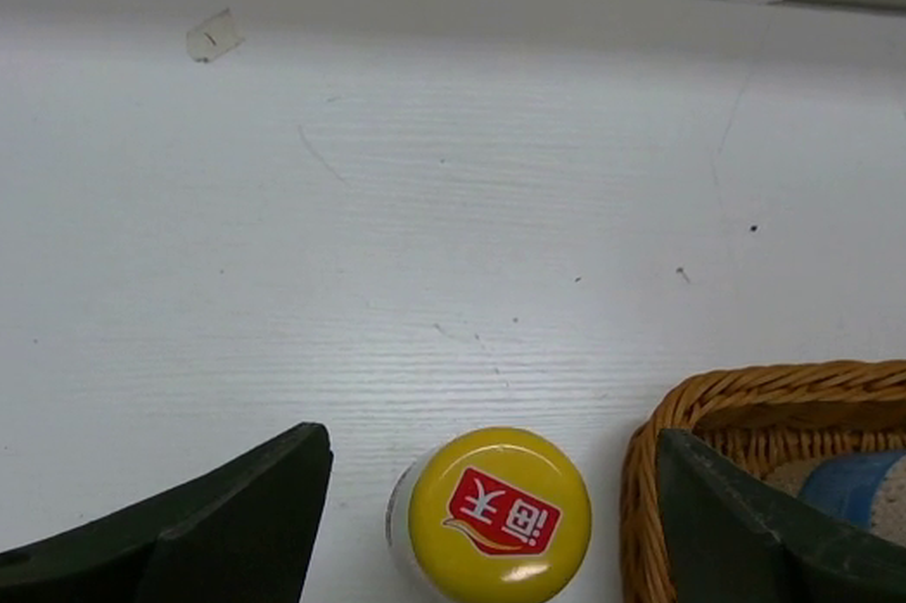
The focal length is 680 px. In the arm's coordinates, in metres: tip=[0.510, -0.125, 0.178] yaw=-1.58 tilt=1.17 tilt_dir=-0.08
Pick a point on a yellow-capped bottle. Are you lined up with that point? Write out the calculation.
Yellow-capped bottle: at (488, 515)
Going straight down, the gripper lands at: (488, 442)
Gap right in the picture ≈ -0.003 m
Gap up in the picture ≈ -0.018 m
Picture right, in the arm's axes = (cos(yaw), sin(yaw)) = (cos(-1.58), sin(-1.58)) = (-0.009, -1.000)
Picture up, in the arm's axes = (-sin(yaw), cos(yaw)) = (1.000, -0.009)
Move = gap right · picture right + gap up · picture up = -0.003 · (-0.009, -1.000) + (-0.018) · (1.000, -0.009) = (-0.018, 0.003) m
Target = tip + move = (0.510, -0.125) + (-0.018, 0.003) = (0.492, -0.122) m
Distance to move = √((-0.018)² + 0.003²) = 0.018 m
Lined up (within 0.02 m)? 0.018 < 0.02, so yes
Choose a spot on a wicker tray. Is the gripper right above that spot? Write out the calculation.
Wicker tray: at (773, 415)
Going straight down, the gripper lands at: (488, 442)
Gap right in the picture ≈ 0.138 m
Gap up in the picture ≈ 0.036 m
Picture right, in the arm's axes = (cos(yaw), sin(yaw)) = (cos(-1.58), sin(-1.58)) = (-0.009, -1.000)
Picture up, in the arm's axes = (-sin(yaw), cos(yaw)) = (1.000, -0.009)
Move = gap right · picture right + gap up · picture up = 0.138 · (-0.009, -1.000) + 0.036 · (1.000, -0.009) = (0.035, -0.138) m
Target = tip + move = (0.510, -0.125) + (0.035, -0.138) = (0.545, -0.263) m
Distance to move = √(0.035² + (-0.138)²) = 0.142 m
Lined up (within 0.02 m)? 0.142 ≥ 0.02, so no
